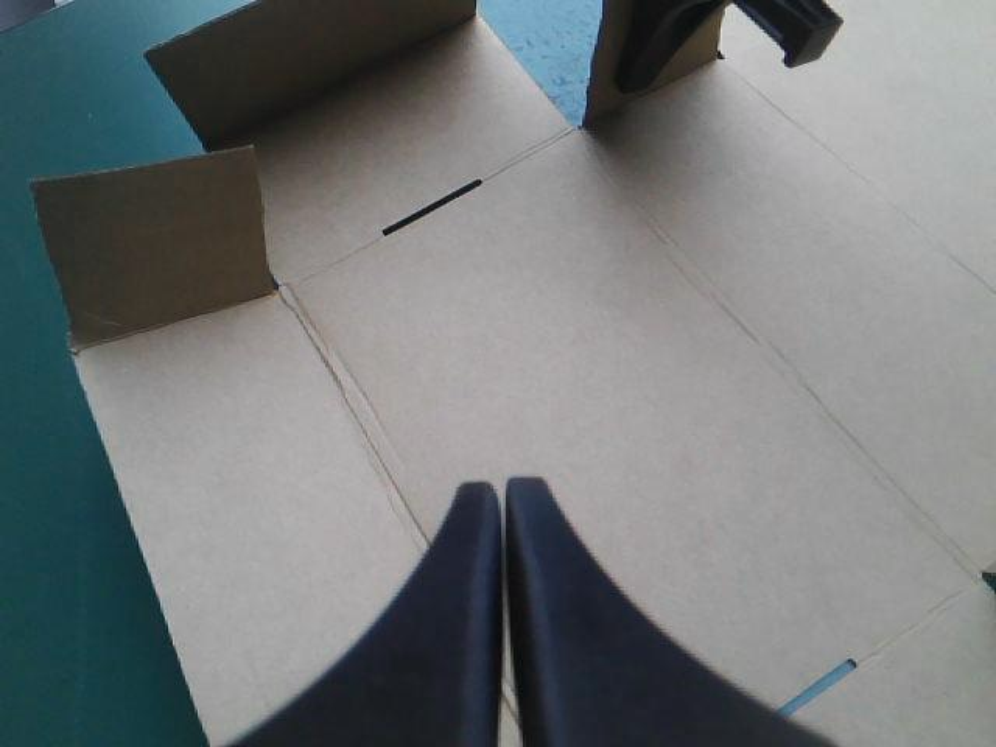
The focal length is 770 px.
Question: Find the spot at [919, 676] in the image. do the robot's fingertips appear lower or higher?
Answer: Higher.

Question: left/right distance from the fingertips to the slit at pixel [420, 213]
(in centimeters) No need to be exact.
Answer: 4 centimetres left.

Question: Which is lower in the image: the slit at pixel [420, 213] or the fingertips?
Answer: The fingertips.

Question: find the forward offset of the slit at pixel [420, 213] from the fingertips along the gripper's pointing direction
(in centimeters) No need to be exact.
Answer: 31 centimetres.

